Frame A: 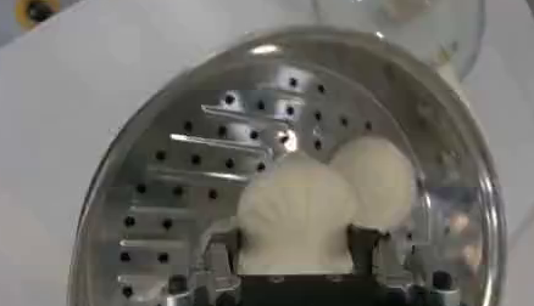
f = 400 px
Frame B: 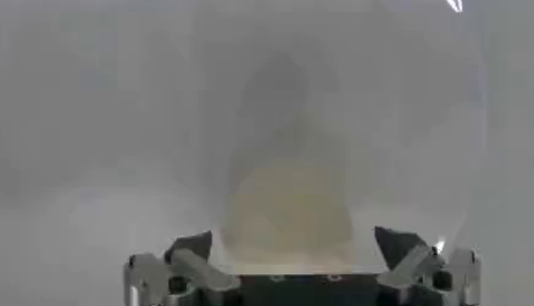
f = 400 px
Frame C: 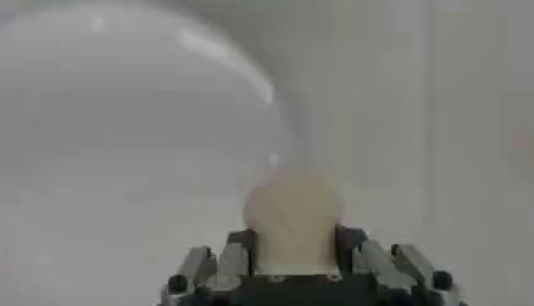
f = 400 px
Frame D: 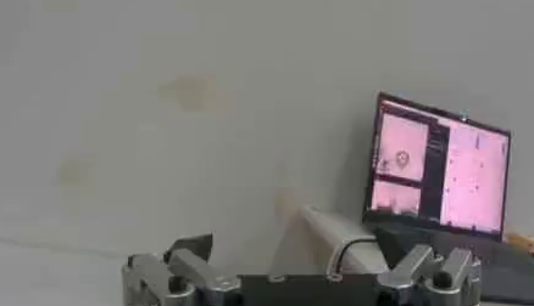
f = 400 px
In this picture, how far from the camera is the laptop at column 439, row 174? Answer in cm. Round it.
78
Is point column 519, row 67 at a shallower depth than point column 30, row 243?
no
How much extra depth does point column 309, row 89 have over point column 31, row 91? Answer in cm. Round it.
13
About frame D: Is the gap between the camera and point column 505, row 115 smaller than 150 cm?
yes
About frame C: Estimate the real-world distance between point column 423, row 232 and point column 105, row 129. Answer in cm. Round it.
38
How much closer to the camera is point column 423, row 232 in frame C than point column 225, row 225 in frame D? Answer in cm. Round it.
29
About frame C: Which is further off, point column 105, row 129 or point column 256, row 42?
point column 256, row 42
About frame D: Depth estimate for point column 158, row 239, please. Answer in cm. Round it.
74
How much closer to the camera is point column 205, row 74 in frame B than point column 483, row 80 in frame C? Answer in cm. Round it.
27
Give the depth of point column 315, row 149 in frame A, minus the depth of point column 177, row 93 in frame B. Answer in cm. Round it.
9
